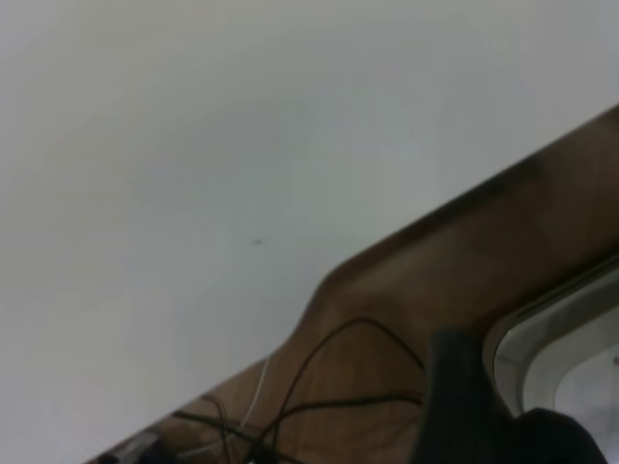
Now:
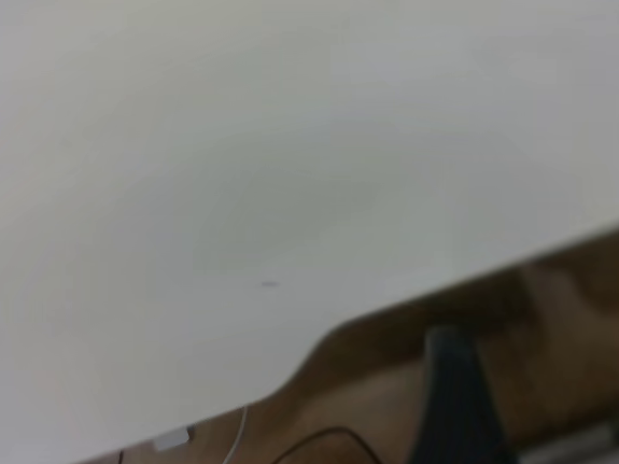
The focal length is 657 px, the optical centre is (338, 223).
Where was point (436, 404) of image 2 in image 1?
on the gripper
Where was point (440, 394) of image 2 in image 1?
on the gripper
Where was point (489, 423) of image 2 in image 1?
on the gripper
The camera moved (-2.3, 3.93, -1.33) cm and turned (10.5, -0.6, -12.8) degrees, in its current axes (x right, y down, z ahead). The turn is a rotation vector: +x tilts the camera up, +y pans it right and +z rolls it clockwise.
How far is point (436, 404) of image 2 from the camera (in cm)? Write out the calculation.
In image 1: it moves with the camera, so can't triangulate
Estimated depth ≈ 9.8 cm
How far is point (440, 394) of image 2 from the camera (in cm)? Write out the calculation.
In image 1: it moves with the camera, so can't triangulate
Estimated depth ≈ 10.0 cm
